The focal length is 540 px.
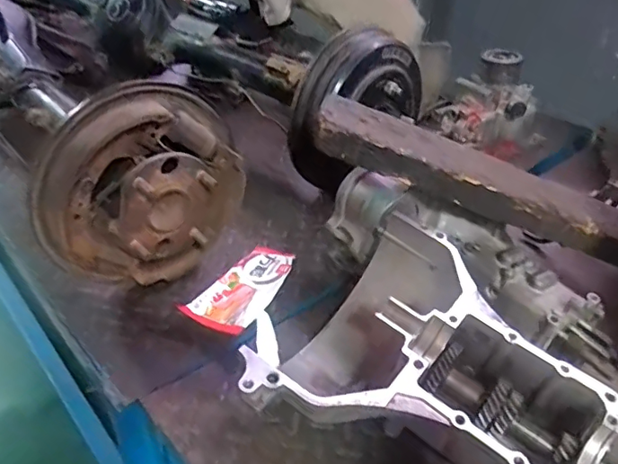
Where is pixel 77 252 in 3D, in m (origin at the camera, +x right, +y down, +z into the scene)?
(-0.278, 0.024, 0.643)

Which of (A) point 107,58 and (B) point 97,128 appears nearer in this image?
(B) point 97,128

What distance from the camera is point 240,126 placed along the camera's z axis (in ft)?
3.966

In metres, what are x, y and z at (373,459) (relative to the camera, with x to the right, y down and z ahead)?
(0.066, 0.232, 0.548)

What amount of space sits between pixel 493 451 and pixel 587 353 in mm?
223

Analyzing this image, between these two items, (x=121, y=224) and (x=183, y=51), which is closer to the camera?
(x=121, y=224)

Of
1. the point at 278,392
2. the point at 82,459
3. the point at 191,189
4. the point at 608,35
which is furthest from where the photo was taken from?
the point at 608,35

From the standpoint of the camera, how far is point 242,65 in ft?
3.517

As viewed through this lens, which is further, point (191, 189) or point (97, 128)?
point (191, 189)

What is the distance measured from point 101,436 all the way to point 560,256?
0.858 m

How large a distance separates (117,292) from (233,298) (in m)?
0.158

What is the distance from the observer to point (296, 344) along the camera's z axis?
0.645 m

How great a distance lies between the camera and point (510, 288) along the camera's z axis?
2.145 ft

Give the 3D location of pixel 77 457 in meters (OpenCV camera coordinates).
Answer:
(-0.561, 0.546, 1.300)

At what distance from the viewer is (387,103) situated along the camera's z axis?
86.1cm

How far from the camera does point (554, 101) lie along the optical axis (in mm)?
2459

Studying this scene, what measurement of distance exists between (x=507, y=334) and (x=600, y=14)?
2.141m

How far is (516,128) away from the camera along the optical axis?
40.46 inches

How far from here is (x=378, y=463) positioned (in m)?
0.544

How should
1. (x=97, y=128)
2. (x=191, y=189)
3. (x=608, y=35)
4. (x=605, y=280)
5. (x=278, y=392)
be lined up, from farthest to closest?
(x=608, y=35), (x=605, y=280), (x=191, y=189), (x=97, y=128), (x=278, y=392)

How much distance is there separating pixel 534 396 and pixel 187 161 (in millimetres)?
456

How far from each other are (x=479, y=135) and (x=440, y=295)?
0.479m

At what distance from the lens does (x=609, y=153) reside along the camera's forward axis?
1.003 m
